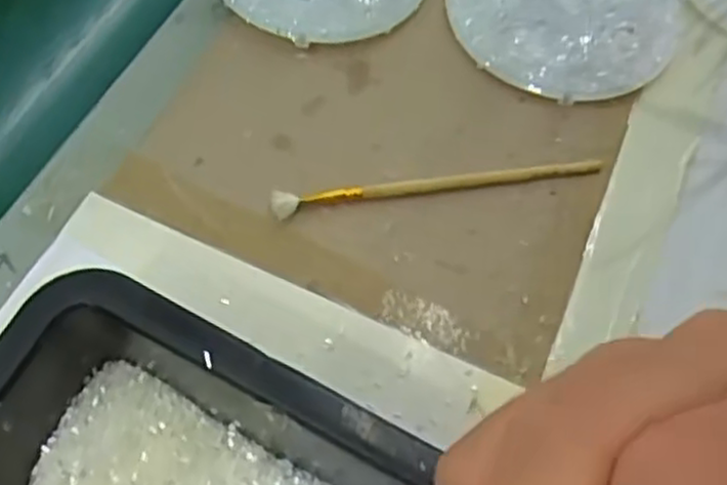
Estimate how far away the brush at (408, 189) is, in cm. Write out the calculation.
Edge pixels: (271, 203), (598, 172)
Physical span across the line of sight ≈ 16.3 cm
Span in pixels = sqrt((598 - 271)^2 + (203 - 172)^2) = 328 px
Focal length ≈ 740 px
Depth = focal length * physical span / span in pixels = 740 * 16.3 / 328 = 36.8 cm
